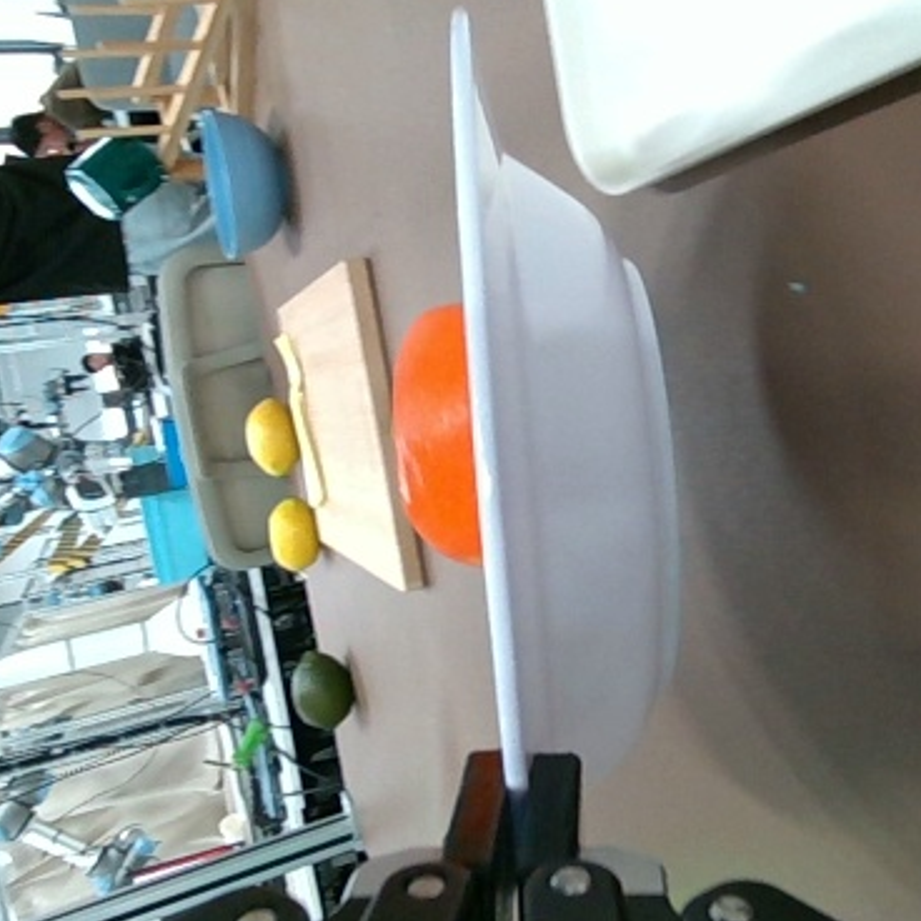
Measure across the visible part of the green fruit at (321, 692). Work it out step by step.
Actual size ≈ 7.2 cm
Endpoints: (311, 723), (333, 659)
Apparent size = √((333 - 311)² + (723 - 659)²) = 68 px
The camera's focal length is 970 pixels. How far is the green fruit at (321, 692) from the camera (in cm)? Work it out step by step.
Depth = focal length × actual size / apparent size = 970 × 7.2 / 68 = 102.7 cm
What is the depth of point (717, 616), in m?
0.34
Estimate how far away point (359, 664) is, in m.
1.02
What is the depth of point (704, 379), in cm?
31.9
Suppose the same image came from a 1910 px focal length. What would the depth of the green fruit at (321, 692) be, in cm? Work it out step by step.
Depth = focal length × actual size / apparent size = 1910 × 7.2 / 68 = 202.2 cm
